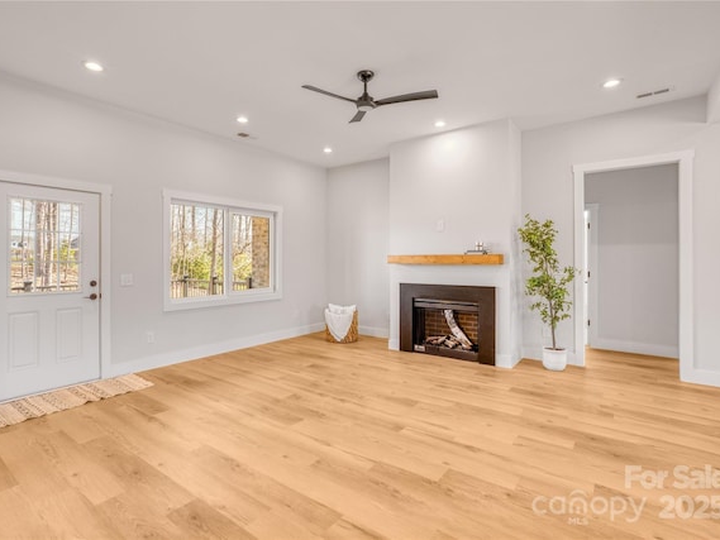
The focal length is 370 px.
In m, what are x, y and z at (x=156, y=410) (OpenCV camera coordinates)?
(-1.70, 1.17, 3.06)

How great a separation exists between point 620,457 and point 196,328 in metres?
4.40

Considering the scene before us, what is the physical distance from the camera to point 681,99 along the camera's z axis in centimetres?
389

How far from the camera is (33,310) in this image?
3351 mm

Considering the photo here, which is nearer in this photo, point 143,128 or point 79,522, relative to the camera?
point 79,522

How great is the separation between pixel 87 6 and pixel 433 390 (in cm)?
396

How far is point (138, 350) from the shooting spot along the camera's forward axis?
4.10m

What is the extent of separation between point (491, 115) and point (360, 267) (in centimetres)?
308

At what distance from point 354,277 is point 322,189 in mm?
1686

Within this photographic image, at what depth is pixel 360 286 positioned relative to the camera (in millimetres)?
6354

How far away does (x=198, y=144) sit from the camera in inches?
184

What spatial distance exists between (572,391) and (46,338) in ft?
16.3

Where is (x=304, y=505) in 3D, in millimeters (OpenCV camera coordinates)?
(-284, 1191, 1879)

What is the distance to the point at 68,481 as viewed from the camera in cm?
207

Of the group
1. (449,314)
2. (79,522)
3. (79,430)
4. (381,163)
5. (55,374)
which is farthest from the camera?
(381,163)

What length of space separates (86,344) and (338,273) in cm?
382

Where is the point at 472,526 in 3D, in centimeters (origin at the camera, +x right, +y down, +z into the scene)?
(52, 119, 174)

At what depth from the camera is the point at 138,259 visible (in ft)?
13.5

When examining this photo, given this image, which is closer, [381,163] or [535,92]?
[535,92]

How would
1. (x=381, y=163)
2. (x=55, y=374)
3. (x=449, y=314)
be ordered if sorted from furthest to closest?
(x=381, y=163), (x=449, y=314), (x=55, y=374)

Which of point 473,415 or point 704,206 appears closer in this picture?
point 473,415

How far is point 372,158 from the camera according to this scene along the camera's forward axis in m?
6.05

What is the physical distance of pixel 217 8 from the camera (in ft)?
7.94
